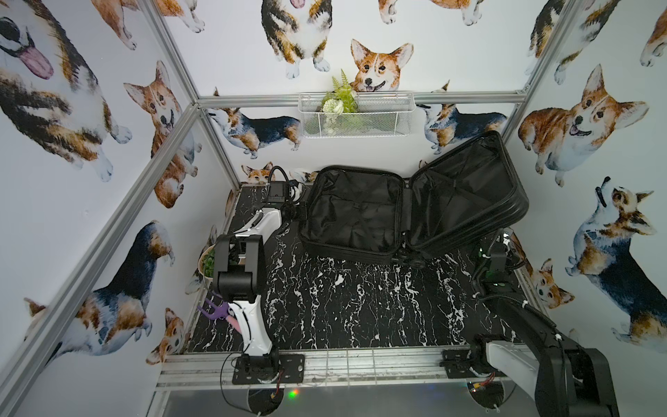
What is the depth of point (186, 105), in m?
0.911
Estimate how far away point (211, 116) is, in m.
1.000
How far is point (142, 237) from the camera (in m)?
0.691
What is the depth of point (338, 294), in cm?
89.8
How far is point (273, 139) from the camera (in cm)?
110.4
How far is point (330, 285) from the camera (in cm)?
92.0
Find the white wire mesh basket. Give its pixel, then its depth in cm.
(319, 120), 87.6 cm
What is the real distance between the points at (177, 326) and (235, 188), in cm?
63.1
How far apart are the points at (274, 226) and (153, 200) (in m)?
0.376
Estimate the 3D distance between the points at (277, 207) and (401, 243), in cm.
43.9
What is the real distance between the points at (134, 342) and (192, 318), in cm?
24.5
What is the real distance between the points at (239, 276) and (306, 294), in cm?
41.1
